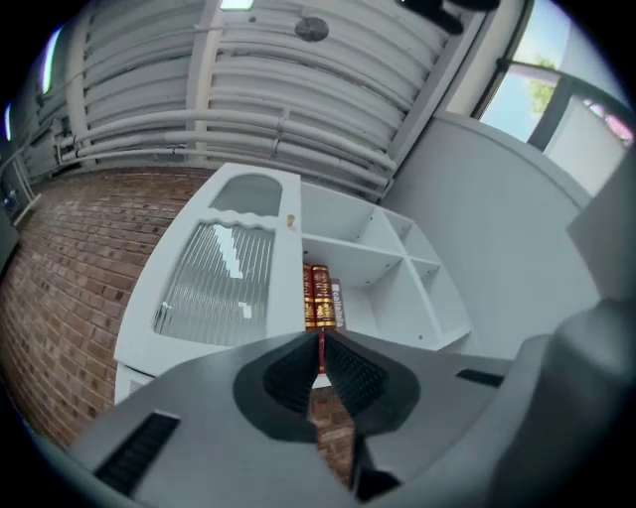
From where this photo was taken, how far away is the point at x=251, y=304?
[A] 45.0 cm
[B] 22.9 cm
[B]
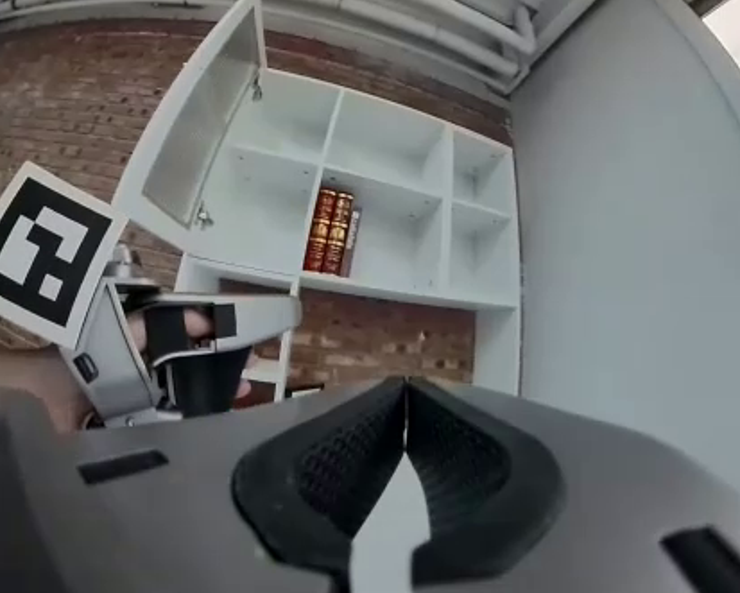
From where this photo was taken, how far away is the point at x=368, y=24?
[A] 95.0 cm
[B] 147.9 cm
[A]
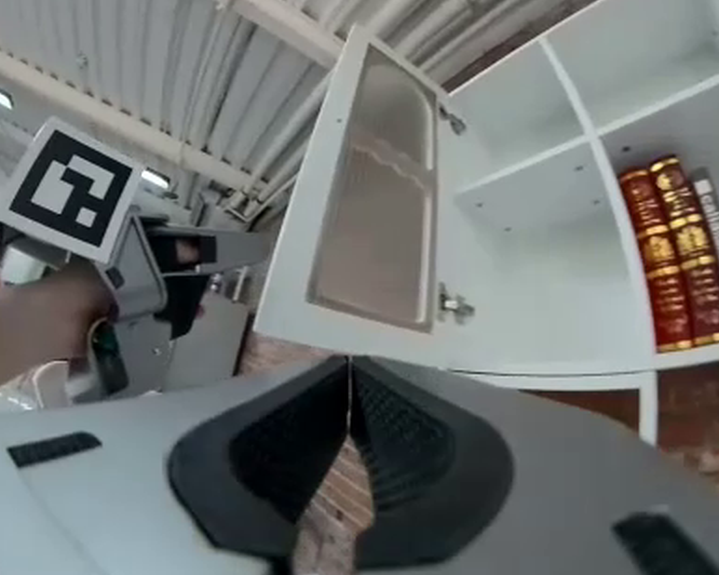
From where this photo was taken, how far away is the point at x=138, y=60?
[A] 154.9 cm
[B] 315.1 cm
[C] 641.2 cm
[A]
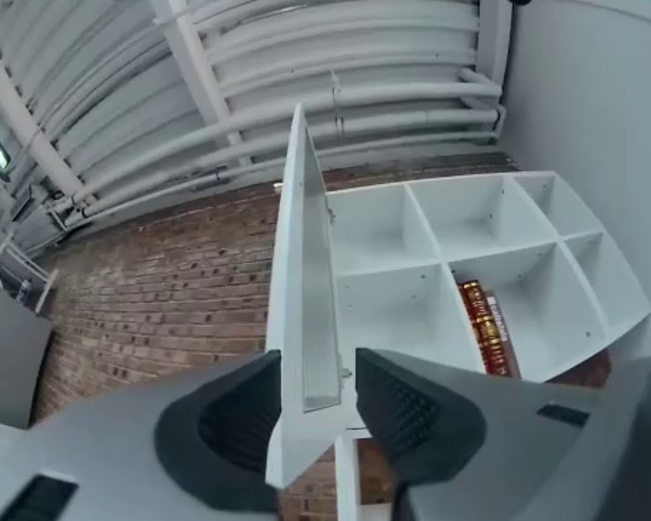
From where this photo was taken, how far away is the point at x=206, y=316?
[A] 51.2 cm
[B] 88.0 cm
[B]
